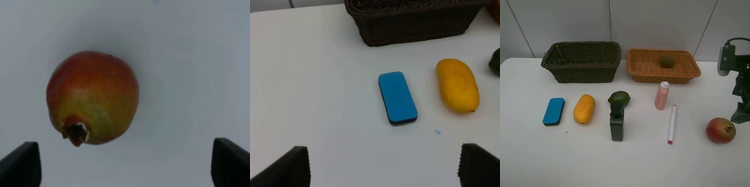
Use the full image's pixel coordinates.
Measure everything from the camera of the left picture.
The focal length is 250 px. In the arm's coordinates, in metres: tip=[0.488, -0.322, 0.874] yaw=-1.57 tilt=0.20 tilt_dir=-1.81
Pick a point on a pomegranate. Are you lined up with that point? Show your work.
Pomegranate: at (93, 97)
Spot straight below the gripper: (106, 93)
Error right in the picture: about -0.009 m
Error up in the picture: about -0.002 m
Picture right, in the arm's axes = (cos(yaw), sin(yaw)) = (cos(-1.57), sin(-1.57)) = (0.001, -1.000)
Picture up, in the arm's axes = (-sin(yaw), cos(yaw)) = (1.000, 0.001)
Move = error right * picture right + error up * picture up = -0.009 * (0.001, -1.000) + (-0.002) * (1.000, 0.001) = (-0.002, 0.009) m
New position = tip + move = (0.488, -0.322) + (-0.002, 0.009) = (0.486, -0.313) m
Distance to move = sqrt((-0.002)^2 + 0.009^2) = 0.009 m
Lined up (within 0.02 m)? 0.009 < 0.02, so yes
